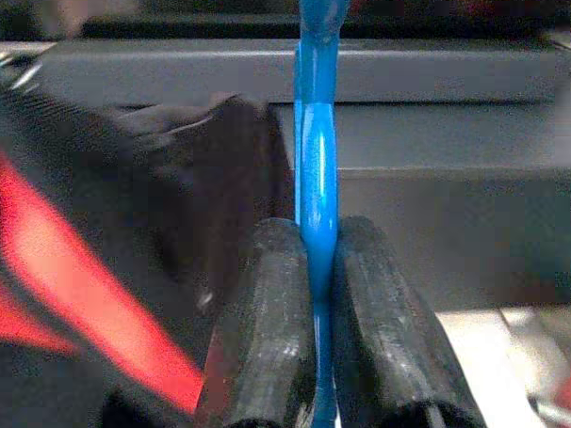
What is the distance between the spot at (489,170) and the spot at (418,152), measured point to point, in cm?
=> roughly 9 centimetres
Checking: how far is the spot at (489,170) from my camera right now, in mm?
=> roughly 512 millimetres
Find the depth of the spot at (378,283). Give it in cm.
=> roughly 7 centimetres
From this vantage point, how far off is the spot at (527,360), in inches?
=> roughly 35 inches
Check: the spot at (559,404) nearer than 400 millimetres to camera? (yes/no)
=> no
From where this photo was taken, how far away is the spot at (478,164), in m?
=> roughly 0.51 metres
